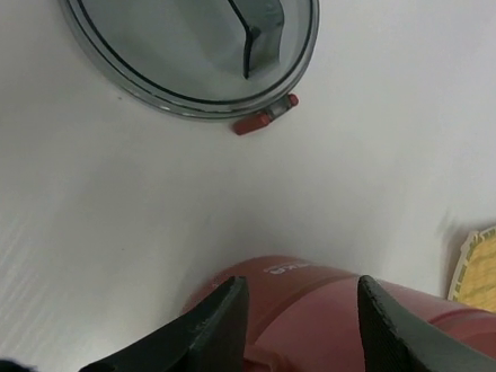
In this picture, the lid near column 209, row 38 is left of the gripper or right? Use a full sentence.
With respect to the fingers, the lid near column 209, row 38 is located on the left.

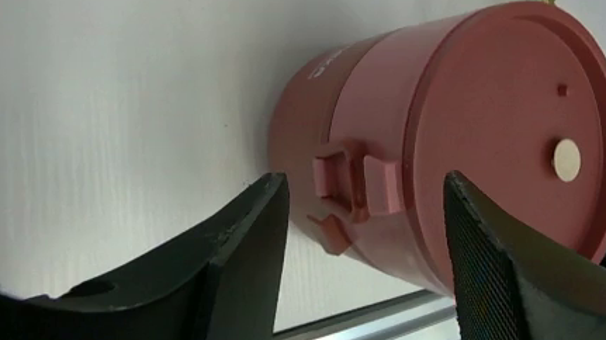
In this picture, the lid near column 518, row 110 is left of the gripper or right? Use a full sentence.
With respect to the fingers, the lid near column 518, row 110 is located on the right.

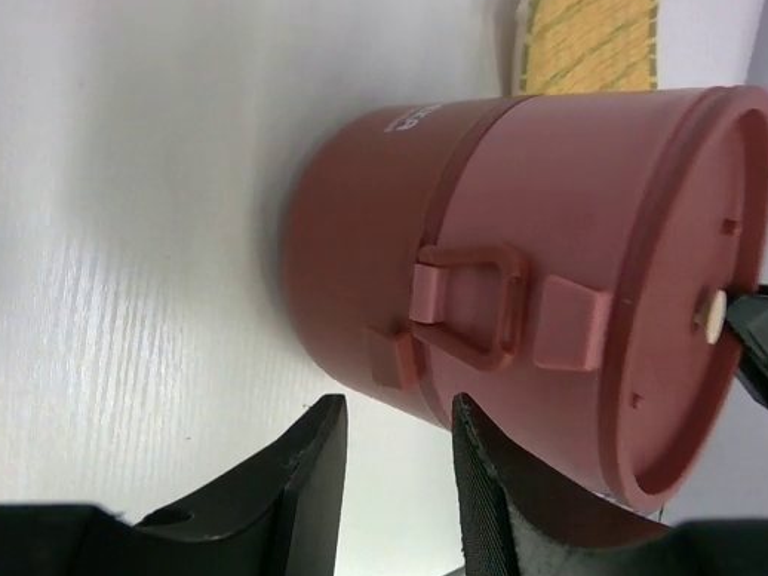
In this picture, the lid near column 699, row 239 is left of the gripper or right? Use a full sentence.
With respect to the fingers, the lid near column 699, row 239 is located on the right.

